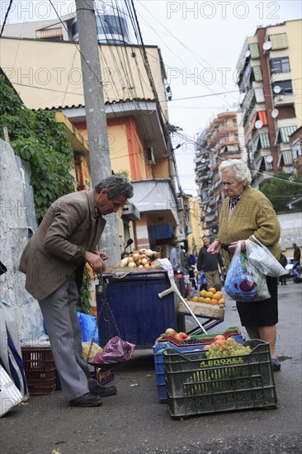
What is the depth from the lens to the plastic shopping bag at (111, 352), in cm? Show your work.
Edge pixels: (95, 355), (132, 355)
Actual span across the line of sight ≈ 33.2 cm
Span in the image = 132 - 95 = 37 px
Focal length ≈ 630 px
Depth = focal length · actual span / span in the image = 630 · 33.2 / 37 = 565.3 cm
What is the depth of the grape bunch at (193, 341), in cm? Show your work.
Edge pixels: (183, 342), (200, 340)
Actual span across the line of sight ≈ 15.7 cm
Span in the image = √((200 - 183)² + (342 - 340)²) = 17 px
Depth = focal length · actual span / span in the image = 630 · 15.7 / 17 = 581.8 cm
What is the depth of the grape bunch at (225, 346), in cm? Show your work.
Edge pixels: (205, 352), (250, 347)
Actual span across the line of sight ≈ 34.7 cm
Span in the image = √((250 - 205)² + (352 - 347)²) = 45 px
Depth = focal length · actual span / span in the image = 630 · 34.7 / 45 = 485.8 cm
